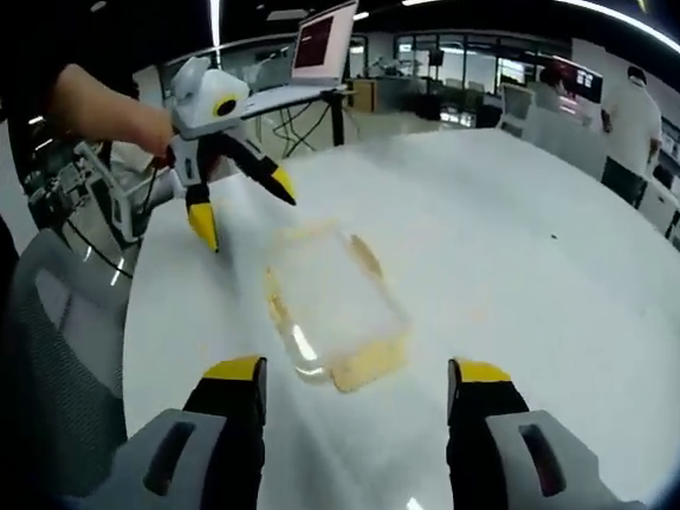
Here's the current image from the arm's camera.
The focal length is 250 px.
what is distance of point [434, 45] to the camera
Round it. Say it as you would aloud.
three hundred fifty-seven centimetres

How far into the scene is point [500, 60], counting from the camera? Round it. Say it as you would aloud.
three hundred four centimetres

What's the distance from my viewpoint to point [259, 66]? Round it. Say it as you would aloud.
four hundred fifteen centimetres

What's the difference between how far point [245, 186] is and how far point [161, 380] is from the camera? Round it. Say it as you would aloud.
twenty-eight centimetres

